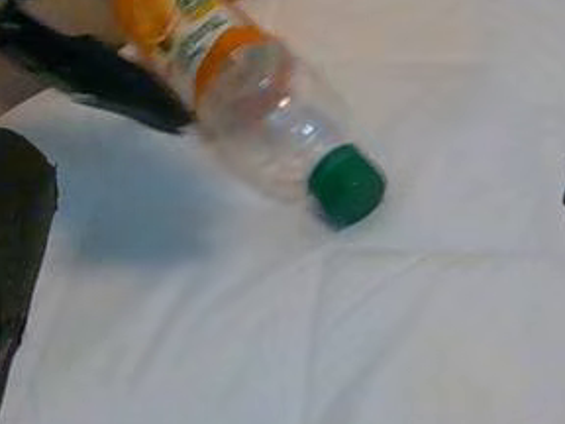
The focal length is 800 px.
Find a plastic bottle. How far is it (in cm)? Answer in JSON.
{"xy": [269, 118], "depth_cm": 35.9}
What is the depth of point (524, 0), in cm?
44.9
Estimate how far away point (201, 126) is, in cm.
38.3
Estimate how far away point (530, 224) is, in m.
0.326
